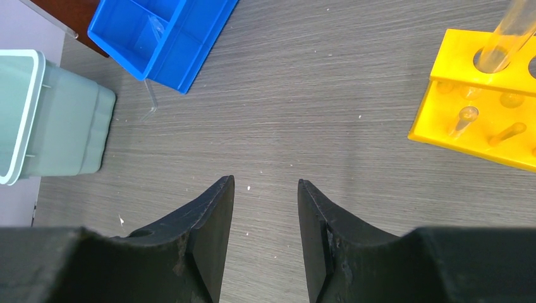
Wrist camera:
Figure out whether the blue bin at pixel (168,28) lies left or right of the hand.
(1) left
(2) right
-> 1
Figure out whether the yellow holed rack at pixel (490,132) lies left or right of the hand.
(1) right
(2) left
-> 1
How far forward along the tool axis does the blue bin at pixel (168,28) sit relative to the gripper's fingertips?
(1) 17.5 centimetres
(2) 28.2 centimetres
-> 2
Along the approach axis only, how far from the fingertips to the yellow holed rack at pixel (490,132)?
(1) 19.5 centimetres
(2) 9.3 centimetres
-> 2
